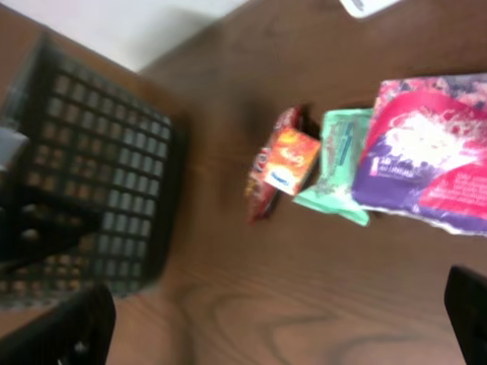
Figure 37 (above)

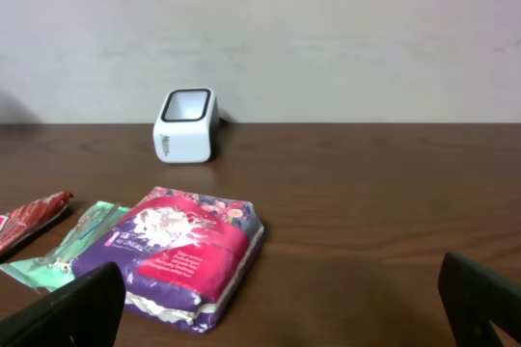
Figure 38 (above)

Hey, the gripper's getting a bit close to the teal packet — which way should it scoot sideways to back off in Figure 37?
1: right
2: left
2
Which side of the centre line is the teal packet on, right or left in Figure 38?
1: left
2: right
1
